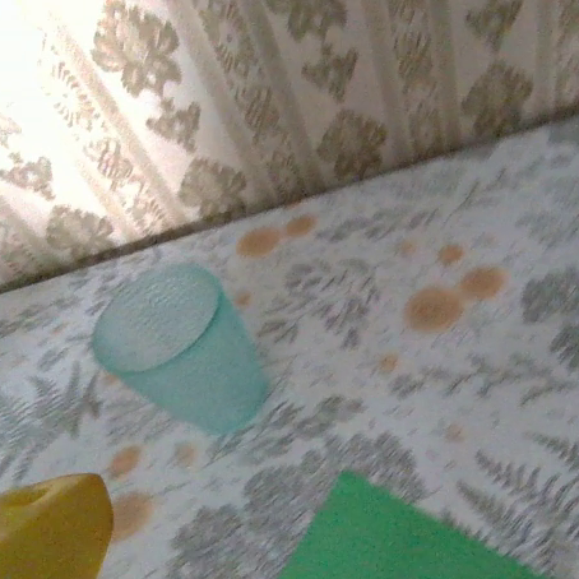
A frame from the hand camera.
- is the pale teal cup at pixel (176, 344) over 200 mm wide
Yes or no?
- No
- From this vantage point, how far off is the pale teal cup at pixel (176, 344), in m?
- Around 0.28 m
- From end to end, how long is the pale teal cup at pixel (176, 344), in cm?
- Around 11 cm
